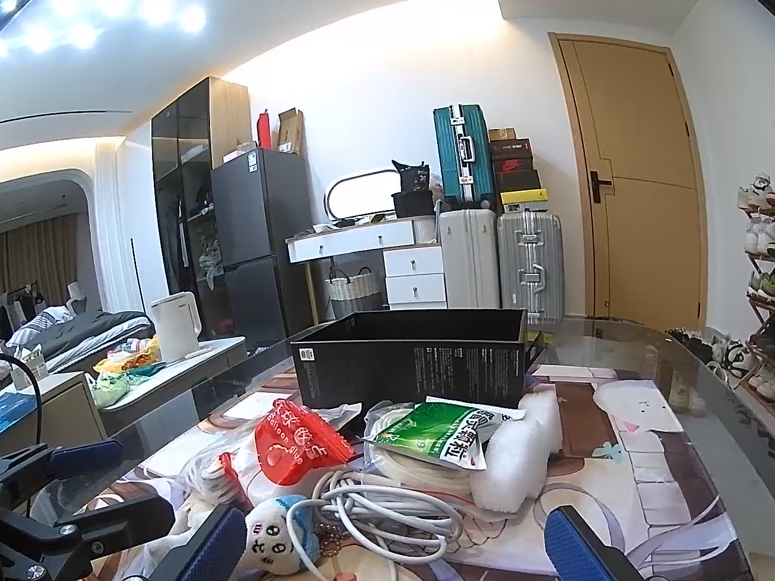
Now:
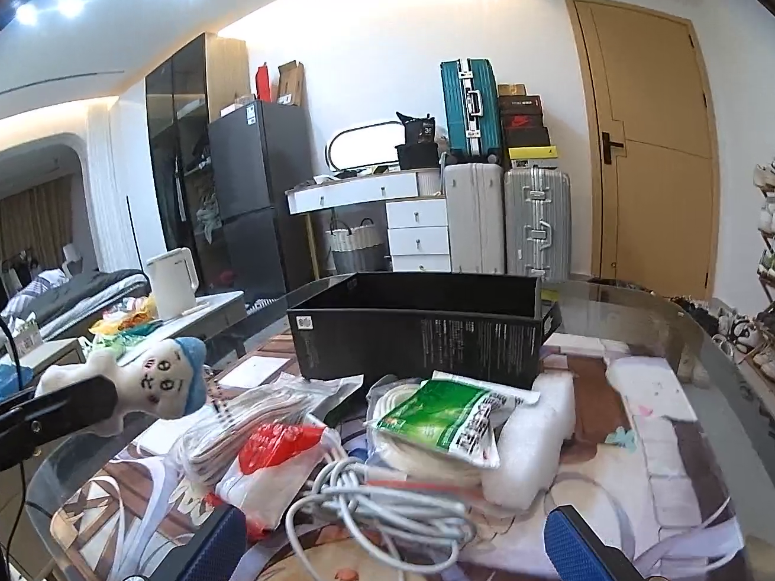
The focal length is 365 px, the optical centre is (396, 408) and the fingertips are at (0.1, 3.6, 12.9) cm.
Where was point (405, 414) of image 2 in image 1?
[399, 430]
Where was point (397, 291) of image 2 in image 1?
[392, 326]
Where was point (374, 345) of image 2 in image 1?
[371, 374]
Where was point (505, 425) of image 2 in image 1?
[492, 437]
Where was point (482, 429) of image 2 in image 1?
[470, 440]
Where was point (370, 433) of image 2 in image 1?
[366, 447]
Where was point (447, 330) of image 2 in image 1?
[438, 357]
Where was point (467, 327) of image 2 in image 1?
[456, 353]
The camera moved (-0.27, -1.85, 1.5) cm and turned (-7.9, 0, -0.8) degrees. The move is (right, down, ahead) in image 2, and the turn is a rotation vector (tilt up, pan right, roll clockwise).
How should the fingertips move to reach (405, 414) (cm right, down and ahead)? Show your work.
Match in image 1: (399, 430)
Lens distortion: small
Corrected for the turn = (399, 430) rotated by (7.9, 0, 0.8) degrees = (399, 380)
Parallax in y = 380 - 414 = -34 px
Pixels from centre = 380 - 408 = -28 px
Depth = (focal length × move down - pixels from centre × move ahead) / parallax = (365 × (-1.85) - (-28) × 1.5) / (-34) = (-675.25 - (-42)) / (-34) = -633.25 / (-34) = 18.6 cm
Right of the camera = (x - centre x) × depth / focal length = (405 - 396) × 18.6 / 365 = 0.5 cm
Down from the camera = (y - centre y) × depth / focal length = (414 - 408) × 18.6 / 365 = 0.3 cm
From the fingertips = (right, down, depth) - fingertips = (0.5, 0.3, 18.6) - (0.1, 3.6, 12.9) = (0.4, -3.3, 5.7) cm
Between the fingers? no
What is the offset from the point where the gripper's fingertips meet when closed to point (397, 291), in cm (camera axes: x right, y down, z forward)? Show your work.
Match in image 1: (392, 326)
Lens distortion: too large to triangulate
Depth by eye ≈ 32.9 cm
Right of the camera ≈ 0.0 cm
Down from the camera ≈ -10.9 cm
From the fingertips = (right, down, depth) - fingertips = (0.0, -10.9, 32.9) - (0.1, 3.6, 12.9) = (-0.1, -14.5, 20.0) cm
Between the fingers? no
